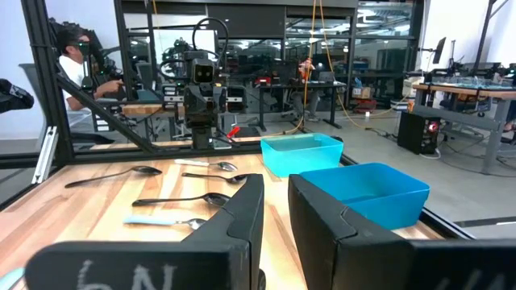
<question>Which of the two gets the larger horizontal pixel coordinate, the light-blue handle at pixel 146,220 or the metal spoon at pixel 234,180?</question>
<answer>The metal spoon</answer>
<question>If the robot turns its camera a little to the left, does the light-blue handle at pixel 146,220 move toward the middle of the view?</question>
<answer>Yes</answer>
